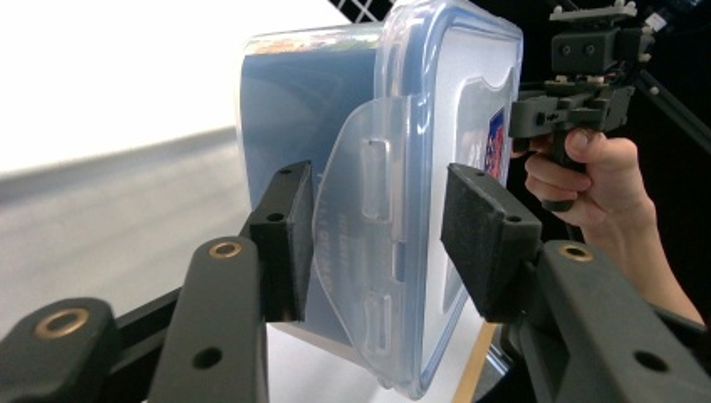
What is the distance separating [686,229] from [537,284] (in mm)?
1360

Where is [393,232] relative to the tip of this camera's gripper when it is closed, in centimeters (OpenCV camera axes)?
(0.3, 0.9, 1.6)

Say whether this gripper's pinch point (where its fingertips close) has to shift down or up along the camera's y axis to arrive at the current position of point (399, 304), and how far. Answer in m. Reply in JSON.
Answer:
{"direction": "down", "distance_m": 0.037}

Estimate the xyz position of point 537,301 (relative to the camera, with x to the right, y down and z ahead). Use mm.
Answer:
(38, 21, 75)

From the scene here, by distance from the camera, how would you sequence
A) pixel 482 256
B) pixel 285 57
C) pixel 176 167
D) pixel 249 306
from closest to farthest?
pixel 249 306 → pixel 482 256 → pixel 285 57 → pixel 176 167

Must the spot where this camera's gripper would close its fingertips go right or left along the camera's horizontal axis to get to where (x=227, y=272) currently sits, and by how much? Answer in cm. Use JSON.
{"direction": "left", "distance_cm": 3.4}

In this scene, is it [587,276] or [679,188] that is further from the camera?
[679,188]

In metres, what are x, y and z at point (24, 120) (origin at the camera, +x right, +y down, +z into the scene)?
(-0.301, -0.074, 0.328)

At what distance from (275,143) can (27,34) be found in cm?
42.5

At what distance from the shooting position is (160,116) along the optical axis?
423 millimetres

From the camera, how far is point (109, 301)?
268mm

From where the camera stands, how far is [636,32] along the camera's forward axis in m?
0.250

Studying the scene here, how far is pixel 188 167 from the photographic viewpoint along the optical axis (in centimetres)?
38.6

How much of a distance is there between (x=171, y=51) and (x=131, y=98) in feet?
0.450

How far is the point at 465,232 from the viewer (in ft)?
0.330

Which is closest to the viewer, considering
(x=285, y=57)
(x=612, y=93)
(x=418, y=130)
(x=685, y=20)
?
(x=418, y=130)

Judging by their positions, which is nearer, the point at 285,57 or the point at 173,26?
the point at 285,57

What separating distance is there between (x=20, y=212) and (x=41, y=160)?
62 millimetres

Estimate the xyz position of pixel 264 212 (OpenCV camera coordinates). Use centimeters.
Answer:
(-2.2, 0.3, 8.7)

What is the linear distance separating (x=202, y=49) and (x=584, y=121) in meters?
0.532

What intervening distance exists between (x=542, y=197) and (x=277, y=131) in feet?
0.861

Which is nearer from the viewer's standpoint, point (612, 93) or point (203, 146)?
point (612, 93)

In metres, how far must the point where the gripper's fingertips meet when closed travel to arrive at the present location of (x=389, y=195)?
0.013

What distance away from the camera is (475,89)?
182mm

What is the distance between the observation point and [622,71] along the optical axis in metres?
0.274

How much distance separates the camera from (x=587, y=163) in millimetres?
272

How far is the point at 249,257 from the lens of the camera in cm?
7.4
